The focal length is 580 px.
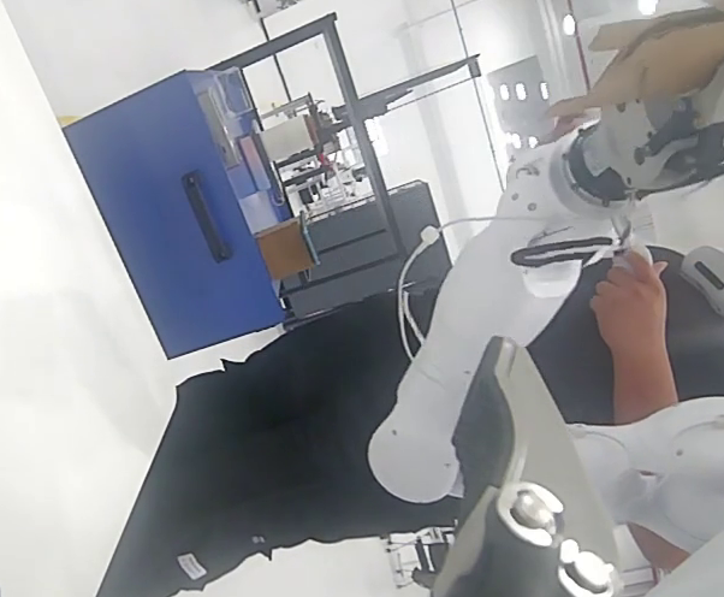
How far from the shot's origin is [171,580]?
3.236 ft

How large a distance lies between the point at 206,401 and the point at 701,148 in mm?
830

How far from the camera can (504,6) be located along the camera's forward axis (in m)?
7.406

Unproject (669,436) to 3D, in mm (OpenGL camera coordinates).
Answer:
(276, -127, -598)

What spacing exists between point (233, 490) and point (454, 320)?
54.8cm

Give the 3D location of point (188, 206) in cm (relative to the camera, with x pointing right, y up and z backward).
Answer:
(-25.2, 13.8, -82.8)

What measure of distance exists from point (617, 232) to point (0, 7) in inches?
26.49

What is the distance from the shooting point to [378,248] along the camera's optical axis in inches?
86.08

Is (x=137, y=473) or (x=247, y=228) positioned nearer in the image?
(x=137, y=473)

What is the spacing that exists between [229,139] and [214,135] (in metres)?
0.024

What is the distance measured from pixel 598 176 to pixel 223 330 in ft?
1.953

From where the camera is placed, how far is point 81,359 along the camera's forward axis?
1.772 ft

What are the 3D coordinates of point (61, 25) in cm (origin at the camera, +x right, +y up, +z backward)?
(-135.5, 128.0, -243.3)

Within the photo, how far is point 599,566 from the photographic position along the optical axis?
0.283 ft

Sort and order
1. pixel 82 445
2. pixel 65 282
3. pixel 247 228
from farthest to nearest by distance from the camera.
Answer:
1. pixel 247 228
2. pixel 65 282
3. pixel 82 445

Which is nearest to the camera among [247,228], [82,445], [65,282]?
[82,445]

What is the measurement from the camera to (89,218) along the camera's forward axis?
658 millimetres

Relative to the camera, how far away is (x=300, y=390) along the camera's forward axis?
936 millimetres

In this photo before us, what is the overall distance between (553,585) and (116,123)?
2.756 ft

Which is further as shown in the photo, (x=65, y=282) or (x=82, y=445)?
(x=65, y=282)

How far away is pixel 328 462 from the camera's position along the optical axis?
896 millimetres

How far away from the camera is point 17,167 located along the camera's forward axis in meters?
0.524
